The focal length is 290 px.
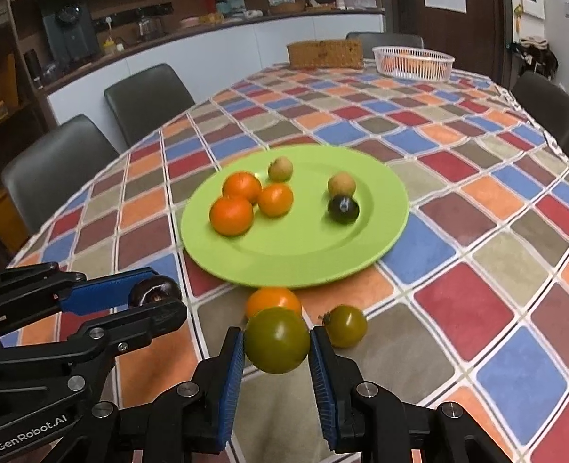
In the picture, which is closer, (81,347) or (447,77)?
(81,347)

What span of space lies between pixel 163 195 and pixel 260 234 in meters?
0.178

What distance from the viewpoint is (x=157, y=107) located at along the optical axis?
3.394 ft

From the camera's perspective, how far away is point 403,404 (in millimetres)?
65

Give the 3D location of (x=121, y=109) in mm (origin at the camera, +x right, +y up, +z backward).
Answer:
(-611, 479, -912)

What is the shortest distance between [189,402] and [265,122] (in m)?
0.510

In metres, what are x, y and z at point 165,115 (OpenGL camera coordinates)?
(-0.485, 0.488, -1.064)

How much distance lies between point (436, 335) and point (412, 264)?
0.067m

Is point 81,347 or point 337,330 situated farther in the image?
point 337,330

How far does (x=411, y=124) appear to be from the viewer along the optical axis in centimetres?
43.9

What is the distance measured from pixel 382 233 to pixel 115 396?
0.816ft

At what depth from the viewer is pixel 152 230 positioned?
310 mm

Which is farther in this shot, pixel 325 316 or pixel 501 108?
pixel 501 108

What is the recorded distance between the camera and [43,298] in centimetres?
11.1

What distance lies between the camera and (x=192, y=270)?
25.3 cm

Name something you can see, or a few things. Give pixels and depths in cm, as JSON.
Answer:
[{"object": "smooth green tomato", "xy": [277, 340], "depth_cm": 10.6}]

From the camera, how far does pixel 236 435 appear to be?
14.2 centimetres

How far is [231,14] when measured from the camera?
1.850 meters
